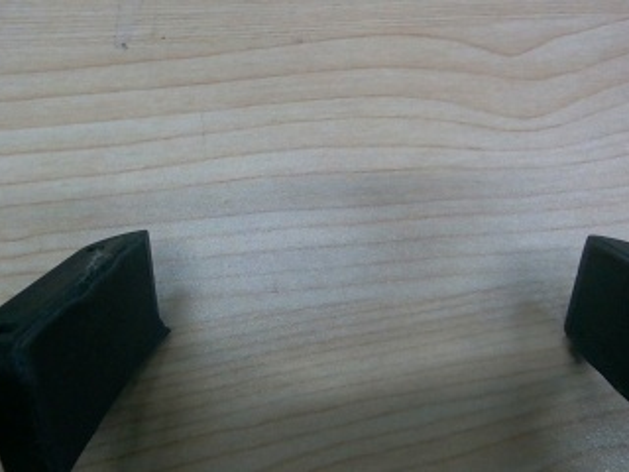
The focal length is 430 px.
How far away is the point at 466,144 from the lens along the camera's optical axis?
119 mm

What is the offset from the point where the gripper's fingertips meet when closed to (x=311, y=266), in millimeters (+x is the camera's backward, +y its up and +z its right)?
(8, 0, -12)

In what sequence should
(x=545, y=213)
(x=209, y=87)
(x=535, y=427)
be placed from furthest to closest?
1. (x=209, y=87)
2. (x=545, y=213)
3. (x=535, y=427)

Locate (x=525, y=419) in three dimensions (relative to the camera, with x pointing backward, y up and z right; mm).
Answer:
(-89, -39, 45)

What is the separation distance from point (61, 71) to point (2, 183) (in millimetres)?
41

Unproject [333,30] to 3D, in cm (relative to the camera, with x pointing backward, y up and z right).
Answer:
(-13.9, 6.7, 0.6)

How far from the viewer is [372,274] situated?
0.340 feet

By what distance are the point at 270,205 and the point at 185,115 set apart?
40mm

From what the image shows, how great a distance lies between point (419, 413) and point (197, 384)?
0.048 meters

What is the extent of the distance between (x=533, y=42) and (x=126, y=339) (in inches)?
5.65

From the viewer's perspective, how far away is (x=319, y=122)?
12.3cm

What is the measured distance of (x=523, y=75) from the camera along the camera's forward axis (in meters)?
0.129

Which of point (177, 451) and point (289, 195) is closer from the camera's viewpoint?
point (177, 451)

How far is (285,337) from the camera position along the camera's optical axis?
98 mm

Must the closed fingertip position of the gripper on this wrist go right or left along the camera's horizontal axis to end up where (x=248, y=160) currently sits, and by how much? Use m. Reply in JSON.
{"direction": "left", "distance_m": 0.030}

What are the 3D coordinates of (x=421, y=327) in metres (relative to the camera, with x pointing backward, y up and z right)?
(-0.098, -0.021, 0.025)

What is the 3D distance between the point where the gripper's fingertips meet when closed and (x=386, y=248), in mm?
10

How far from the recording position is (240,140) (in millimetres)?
121

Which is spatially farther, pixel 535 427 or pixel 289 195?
pixel 289 195

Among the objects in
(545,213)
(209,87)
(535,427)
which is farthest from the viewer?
(209,87)

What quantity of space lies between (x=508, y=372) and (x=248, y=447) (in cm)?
5.8

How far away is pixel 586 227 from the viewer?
0.107 metres

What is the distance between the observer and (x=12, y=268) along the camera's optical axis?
4.19 inches

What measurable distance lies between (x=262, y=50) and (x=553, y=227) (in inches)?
3.93

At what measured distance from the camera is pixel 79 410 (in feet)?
0.216

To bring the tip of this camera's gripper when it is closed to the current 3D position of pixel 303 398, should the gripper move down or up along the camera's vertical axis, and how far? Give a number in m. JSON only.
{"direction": "down", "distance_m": 0.028}
